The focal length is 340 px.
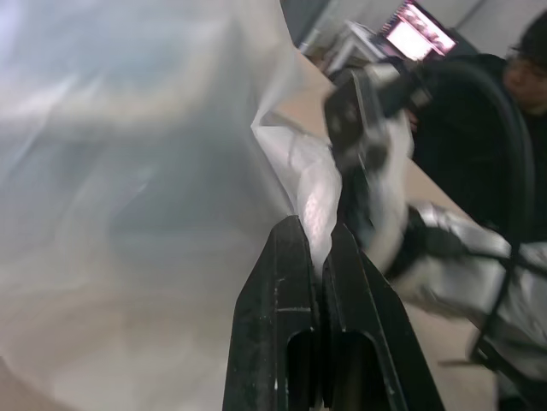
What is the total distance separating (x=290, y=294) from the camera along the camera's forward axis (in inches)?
2.42

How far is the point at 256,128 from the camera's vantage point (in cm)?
12.2

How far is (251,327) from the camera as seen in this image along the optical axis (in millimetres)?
58

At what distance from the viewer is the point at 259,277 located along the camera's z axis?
0.067 meters

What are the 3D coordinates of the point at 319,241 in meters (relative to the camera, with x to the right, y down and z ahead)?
(0.010, 0.007, 0.072)

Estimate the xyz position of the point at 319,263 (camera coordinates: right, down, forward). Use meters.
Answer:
(0.009, 0.012, 0.070)

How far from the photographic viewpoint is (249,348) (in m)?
0.055

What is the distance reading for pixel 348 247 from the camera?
0.071 metres

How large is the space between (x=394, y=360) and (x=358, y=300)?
0.011 meters

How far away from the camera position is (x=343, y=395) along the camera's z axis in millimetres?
60

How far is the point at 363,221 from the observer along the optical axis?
0.437ft

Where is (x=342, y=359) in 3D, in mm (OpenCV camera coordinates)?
(12, 26, 57)

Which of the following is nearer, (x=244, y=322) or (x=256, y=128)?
(x=244, y=322)

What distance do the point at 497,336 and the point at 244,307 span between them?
0.682 feet

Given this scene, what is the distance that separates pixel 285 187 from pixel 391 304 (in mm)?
49

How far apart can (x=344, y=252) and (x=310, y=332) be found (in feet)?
0.065

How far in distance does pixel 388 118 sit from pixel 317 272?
0.271 feet

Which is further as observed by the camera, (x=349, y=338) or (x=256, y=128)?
(x=256, y=128)

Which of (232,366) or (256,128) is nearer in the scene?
(232,366)

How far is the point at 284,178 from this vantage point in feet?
0.328

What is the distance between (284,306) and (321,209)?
0.027 m
